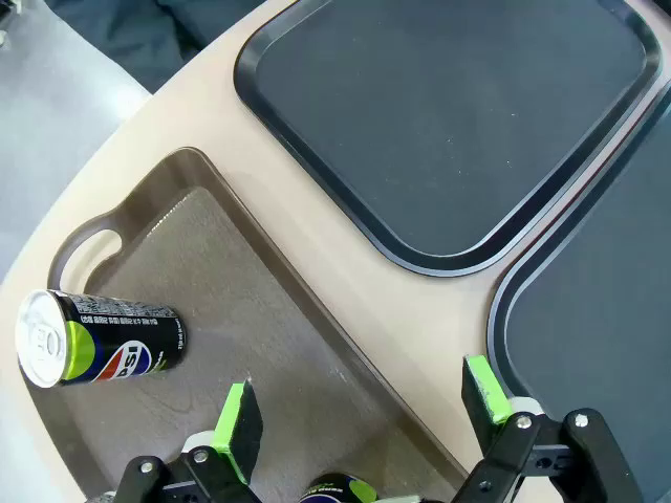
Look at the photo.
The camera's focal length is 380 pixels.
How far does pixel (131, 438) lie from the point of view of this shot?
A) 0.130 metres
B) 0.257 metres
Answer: B
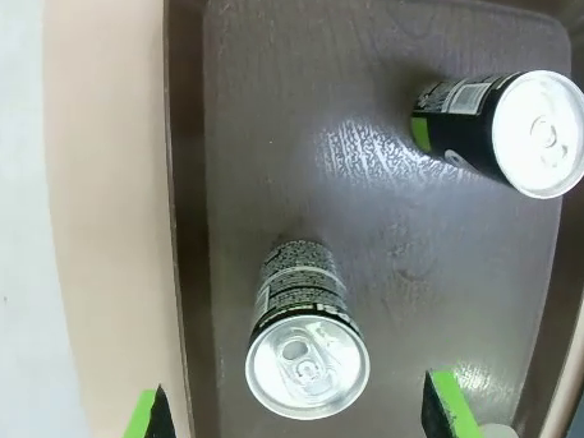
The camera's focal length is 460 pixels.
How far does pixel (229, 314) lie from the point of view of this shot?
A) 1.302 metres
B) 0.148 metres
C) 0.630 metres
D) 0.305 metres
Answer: D
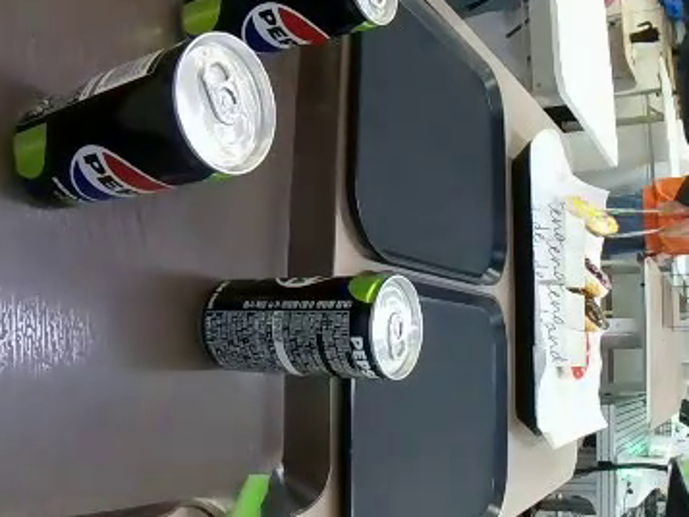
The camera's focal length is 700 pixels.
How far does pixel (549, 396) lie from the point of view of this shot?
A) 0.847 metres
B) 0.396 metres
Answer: A
